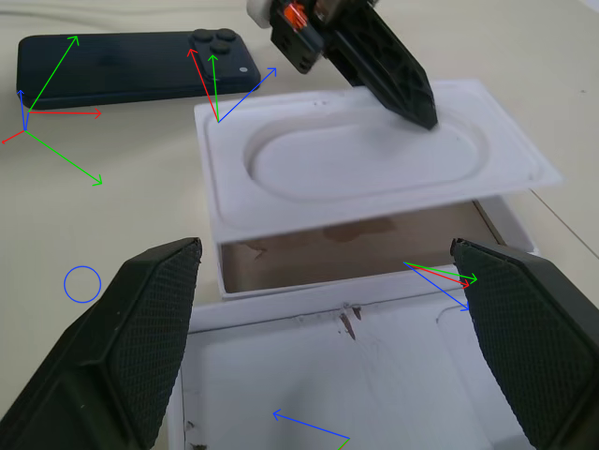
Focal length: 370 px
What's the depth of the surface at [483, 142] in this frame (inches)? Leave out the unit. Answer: 7.7
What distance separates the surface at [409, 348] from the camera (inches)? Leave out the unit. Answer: 6.7
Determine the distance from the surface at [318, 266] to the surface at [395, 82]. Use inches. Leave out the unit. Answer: 4.0
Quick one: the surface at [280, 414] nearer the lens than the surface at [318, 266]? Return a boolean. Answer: True
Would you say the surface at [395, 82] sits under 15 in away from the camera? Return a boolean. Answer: True
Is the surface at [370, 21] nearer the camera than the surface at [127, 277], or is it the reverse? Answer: surface at [127, 277]
